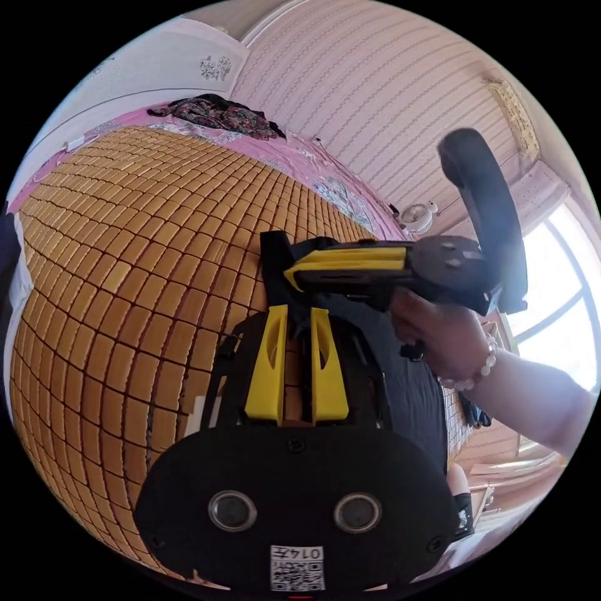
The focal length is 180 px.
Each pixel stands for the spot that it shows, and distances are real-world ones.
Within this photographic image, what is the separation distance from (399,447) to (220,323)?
17.6 centimetres

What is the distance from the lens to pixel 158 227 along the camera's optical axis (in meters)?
0.17

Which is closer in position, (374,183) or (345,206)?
(345,206)

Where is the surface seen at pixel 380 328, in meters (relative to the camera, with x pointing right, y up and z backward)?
(0.155, -0.044, -0.327)

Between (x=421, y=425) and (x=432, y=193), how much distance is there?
83.40 inches

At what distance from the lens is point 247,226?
0.819ft

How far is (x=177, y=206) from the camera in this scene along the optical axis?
0.20 meters

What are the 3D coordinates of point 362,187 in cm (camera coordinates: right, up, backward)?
(42.7, 83.5, -103.1)

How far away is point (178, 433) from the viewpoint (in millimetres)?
101

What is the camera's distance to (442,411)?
351 millimetres

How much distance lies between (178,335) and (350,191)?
3.104 feet

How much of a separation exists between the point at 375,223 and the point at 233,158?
0.63m

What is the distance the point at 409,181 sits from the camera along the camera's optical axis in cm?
128.5

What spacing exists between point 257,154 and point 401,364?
2.276 feet

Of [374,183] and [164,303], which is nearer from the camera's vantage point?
[164,303]

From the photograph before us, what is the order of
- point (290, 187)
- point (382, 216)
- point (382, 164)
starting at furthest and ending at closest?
1. point (382, 164)
2. point (382, 216)
3. point (290, 187)

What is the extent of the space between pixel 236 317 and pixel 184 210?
7.15 inches

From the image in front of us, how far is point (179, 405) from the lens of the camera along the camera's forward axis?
0.11 m

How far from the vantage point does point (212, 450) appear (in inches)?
1.61

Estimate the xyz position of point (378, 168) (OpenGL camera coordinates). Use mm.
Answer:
(709, 1282, -1244)

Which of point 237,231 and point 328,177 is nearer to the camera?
point 237,231

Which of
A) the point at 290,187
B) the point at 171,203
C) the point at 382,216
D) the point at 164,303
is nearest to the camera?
the point at 164,303

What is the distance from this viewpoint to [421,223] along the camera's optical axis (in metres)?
0.91
